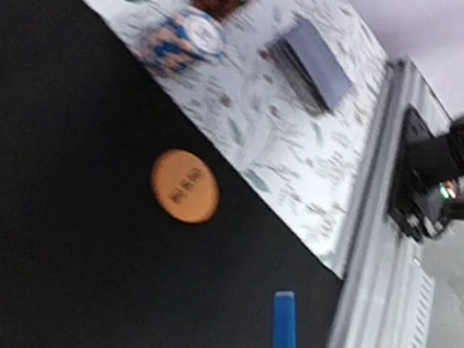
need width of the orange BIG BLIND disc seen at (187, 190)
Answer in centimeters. 5.3 cm.
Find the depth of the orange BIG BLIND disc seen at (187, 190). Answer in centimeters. 31.3 cm.
